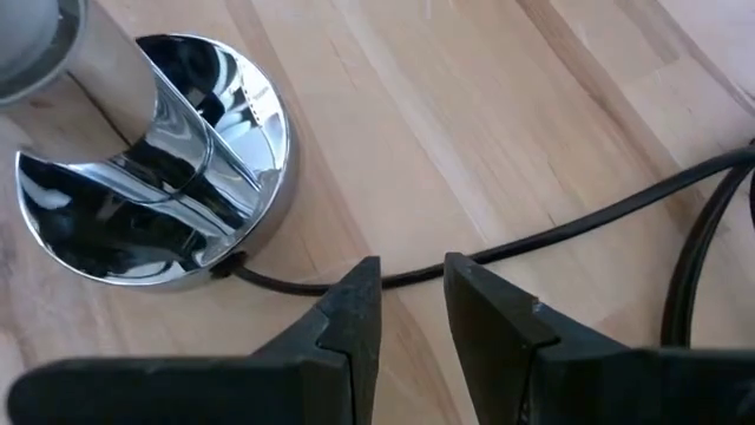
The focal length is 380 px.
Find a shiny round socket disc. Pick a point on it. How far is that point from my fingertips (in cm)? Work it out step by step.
Where the fingertips would meet: pixel (413, 278), depth ≈ 10.9 cm
Shiny round socket disc: pixel (139, 217), depth ≈ 12.9 cm
Forward = object depth - fingertip depth = 12.9 - 10.9 = 2.0 cm
Right of the fingertips ≈ -9.1 cm
Down from the fingertips ≈ -1.7 cm
Total distance = sqrt(forward^2 + right^2 + down^2) = sqrt(2.0^2 + (-9.1)^2 + (-1.7)^2) = 9.5 cm
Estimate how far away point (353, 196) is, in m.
0.150
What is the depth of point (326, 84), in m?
0.163
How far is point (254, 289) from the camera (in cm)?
14.1
